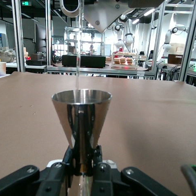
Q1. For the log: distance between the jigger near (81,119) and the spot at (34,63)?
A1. 1844 millimetres

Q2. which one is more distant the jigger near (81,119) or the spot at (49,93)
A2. The spot at (49,93)

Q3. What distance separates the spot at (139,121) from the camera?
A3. 437 millimetres

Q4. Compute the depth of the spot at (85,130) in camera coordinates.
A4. 108 millimetres

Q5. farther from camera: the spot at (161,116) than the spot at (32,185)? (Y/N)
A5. Y

